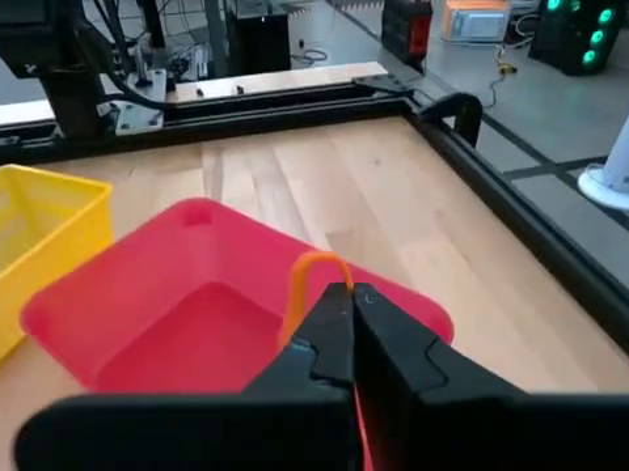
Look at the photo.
- State how much farther from the camera point (264, 46) is than the wooden table located at (330, 183).
- 65.2 in
- Camera distance of the black frame rail located at (540, 229)?
- 12.9 in
- I want to know how far the red basket located at (199, 308) is from the camera.
- 11.4 in
- Camera-to-point (12, 186) range?
- 13.2 in
